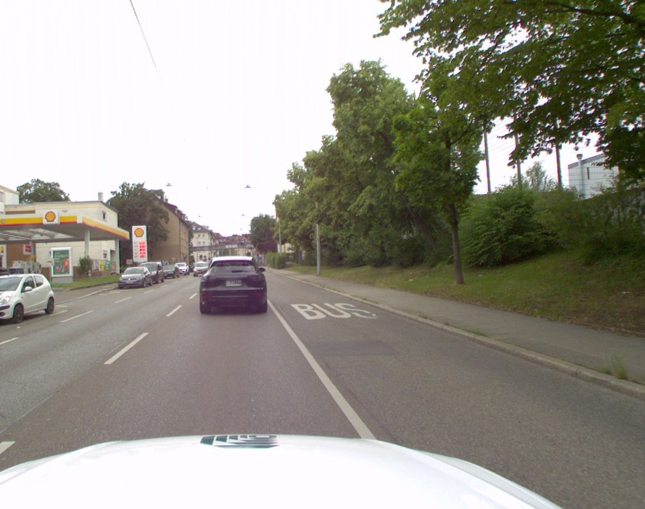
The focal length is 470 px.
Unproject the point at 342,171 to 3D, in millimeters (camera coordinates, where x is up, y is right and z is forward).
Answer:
(5028, 929, 29552)

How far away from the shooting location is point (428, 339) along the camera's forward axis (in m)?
9.30

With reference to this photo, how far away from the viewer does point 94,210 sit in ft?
188

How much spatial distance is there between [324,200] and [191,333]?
2238 cm

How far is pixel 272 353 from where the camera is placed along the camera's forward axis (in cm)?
761

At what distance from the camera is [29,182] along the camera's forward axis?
69.6 m

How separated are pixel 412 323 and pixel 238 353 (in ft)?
16.7

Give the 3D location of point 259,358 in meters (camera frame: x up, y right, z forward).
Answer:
(-1.59, -1.03, 7.12)

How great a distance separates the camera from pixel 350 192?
2831cm

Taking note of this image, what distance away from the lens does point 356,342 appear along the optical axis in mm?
8667

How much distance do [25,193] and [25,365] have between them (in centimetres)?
7367

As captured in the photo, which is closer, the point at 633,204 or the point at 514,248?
the point at 633,204

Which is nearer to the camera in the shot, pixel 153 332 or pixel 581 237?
pixel 153 332

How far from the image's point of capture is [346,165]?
28538 millimetres

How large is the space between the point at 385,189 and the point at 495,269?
673cm

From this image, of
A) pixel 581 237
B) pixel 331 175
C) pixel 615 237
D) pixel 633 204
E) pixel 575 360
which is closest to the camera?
pixel 575 360

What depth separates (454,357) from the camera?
753 cm

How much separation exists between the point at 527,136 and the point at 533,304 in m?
3.93

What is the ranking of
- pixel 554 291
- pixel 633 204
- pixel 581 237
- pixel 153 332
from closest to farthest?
pixel 153 332
pixel 554 291
pixel 581 237
pixel 633 204

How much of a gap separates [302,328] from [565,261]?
10.0 m

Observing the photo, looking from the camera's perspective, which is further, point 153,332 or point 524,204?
point 524,204

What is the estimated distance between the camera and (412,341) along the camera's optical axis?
8.76 m

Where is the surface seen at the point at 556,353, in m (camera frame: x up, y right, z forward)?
(-1.38, 3.14, 7.30)
